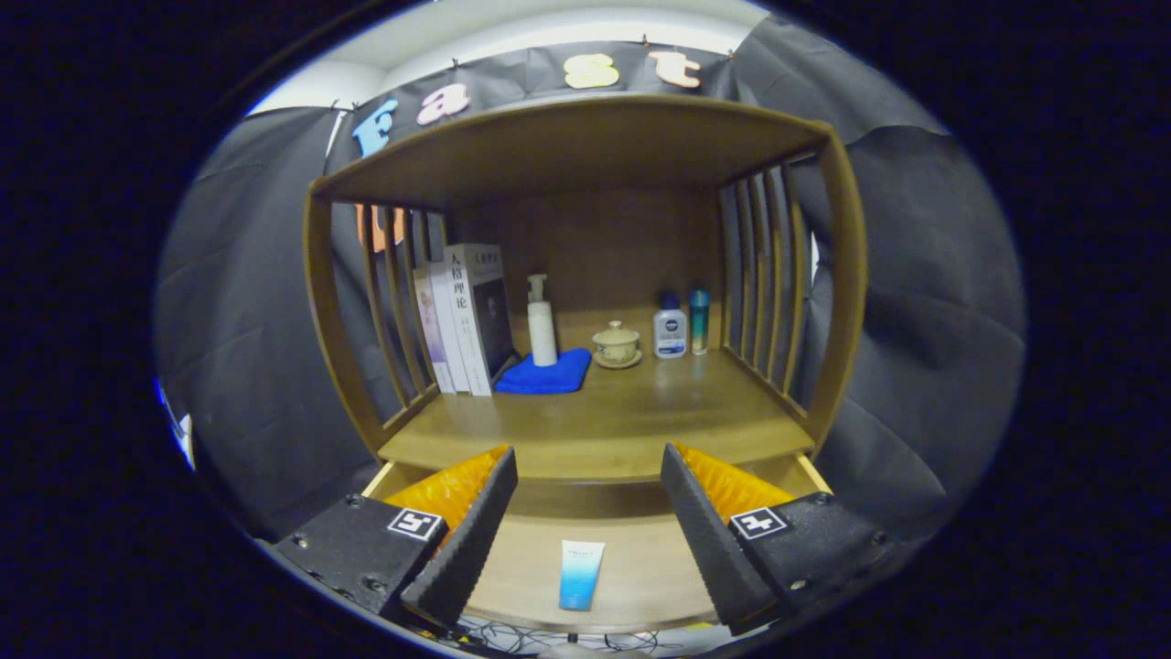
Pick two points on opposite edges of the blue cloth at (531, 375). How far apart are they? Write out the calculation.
Real size ≈ 14.3 cm
Edge pixels: (499, 379), (586, 369)
Size in the image = √((586 − 499)² + (379 − 369)²) = 88 px
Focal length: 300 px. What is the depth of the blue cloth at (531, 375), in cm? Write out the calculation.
Depth = focal length × real size / size in the image = 300 × 14.3 / 88 = 48.8 cm
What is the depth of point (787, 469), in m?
0.247
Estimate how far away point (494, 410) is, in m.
0.389
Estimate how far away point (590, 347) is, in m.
0.567
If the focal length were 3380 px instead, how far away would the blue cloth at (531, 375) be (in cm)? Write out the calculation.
Depth = focal length × real size / size in the image = 3380 × 14.3 / 88 = 549.2 cm
